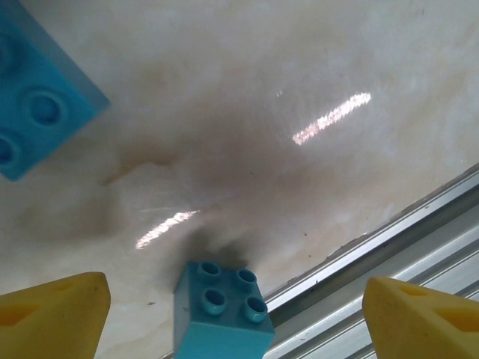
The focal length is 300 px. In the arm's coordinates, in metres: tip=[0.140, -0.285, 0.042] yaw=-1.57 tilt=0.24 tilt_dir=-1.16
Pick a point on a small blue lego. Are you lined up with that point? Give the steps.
Small blue lego: at (223, 314)
Spot straight below the gripper: (221, 239)
Gap right in the picture: about -0.003 m
Gap up in the picture: about -0.014 m
Picture right, in the arm's axes = (cos(yaw), sin(yaw)) = (cos(-1.57), sin(-1.57)) = (0.001, -1.000)
Picture up, in the arm's axes = (-sin(yaw), cos(yaw)) = (1.000, 0.001)
Move = gap right * picture right + gap up * picture up = -0.003 * (0.001, -1.000) + (-0.014) * (1.000, 0.001) = (-0.014, 0.003) m
New position = tip + move = (0.140, -0.285) + (-0.014, 0.003) = (0.126, -0.282) m
Distance to move = sqrt((-0.014)^2 + 0.003^2) = 0.014 m
Lined up (within 0.02 m)? 0.014 < 0.02, so yes
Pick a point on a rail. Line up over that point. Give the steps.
Rail: at (388, 254)
Spot straight below the gripper: (221, 239)
Gap right in the picture: about 0.086 m
Gap up in the picture: about -0.020 m
Picture right, in the arm's axes = (cos(yaw), sin(yaw)) = (cos(-1.57), sin(-1.57)) = (0.001, -1.000)
Picture up, in the arm's axes = (-sin(yaw), cos(yaw)) = (1.000, 0.001)
Move = gap right * picture right + gap up * picture up = 0.086 * (0.001, -1.000) + (-0.020) * (1.000, 0.001) = (-0.020, -0.086) m
New position = tip + move = (0.140, -0.285) + (-0.020, -0.086) = (0.120, -0.371) m
Distance to move = sqrt((-0.020)^2 + (-0.086)^2) = 0.088 m
Lined up to begin with (within 0.02 m)? 0.088 >= 0.02, so no
